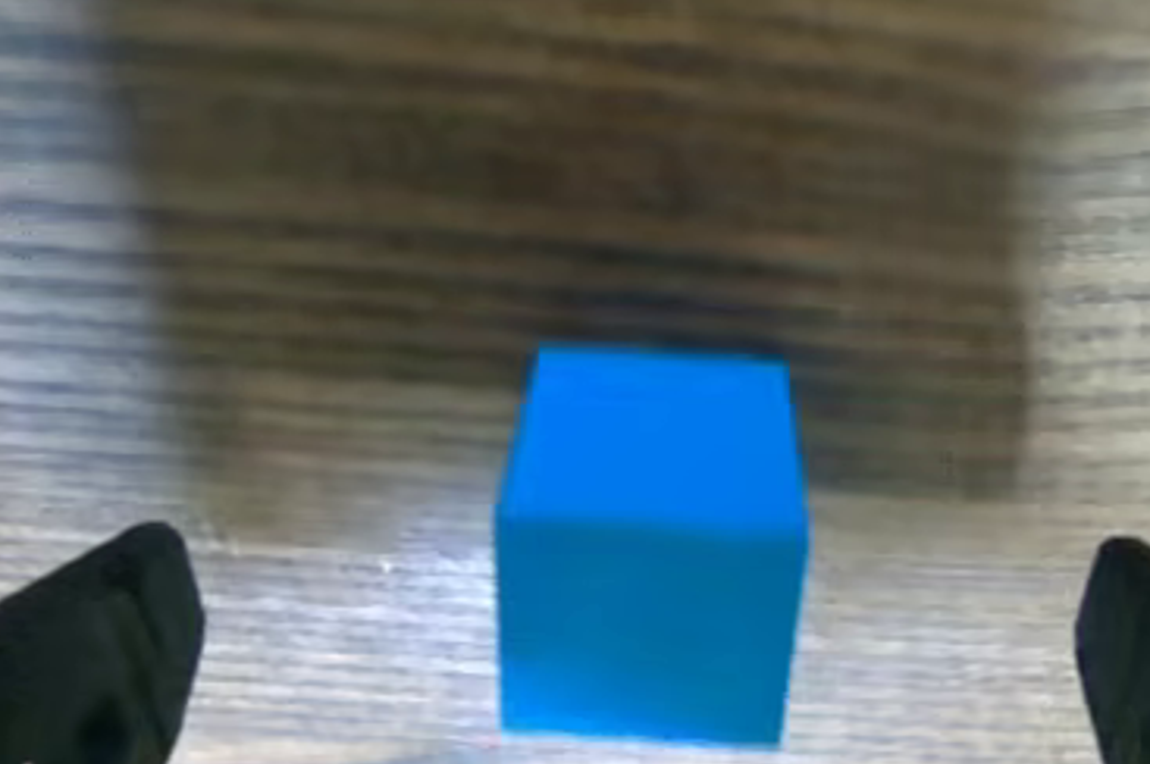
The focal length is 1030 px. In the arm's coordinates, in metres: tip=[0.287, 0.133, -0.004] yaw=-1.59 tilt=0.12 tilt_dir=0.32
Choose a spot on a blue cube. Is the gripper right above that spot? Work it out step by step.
Blue cube: at (653, 540)
Spot straight below the gripper: (637, 591)
Error right in the picture ≈ 0.002 m
Error up in the picture ≈ 0.014 m
Picture right, in the arm's axes = (cos(yaw), sin(yaw)) = (cos(-1.59), sin(-1.59)) = (-0.019, -1.000)
Picture up, in the arm's axes = (-sin(yaw), cos(yaw)) = (1.000, -0.019)
Move = error right × picture right + error up × picture up = 0.002 × (-0.019, -1.000) + 0.014 × (1.000, -0.019) = (0.014, -0.002) m
Target = tip + move = (0.287, 0.133) + (0.014, -0.002) = (0.301, 0.131) m
Distance to move = √(0.014² + (-0.002)²) = 0.014 m
Lined up (within 0.02 m)? 0.014 < 0.02, so yes
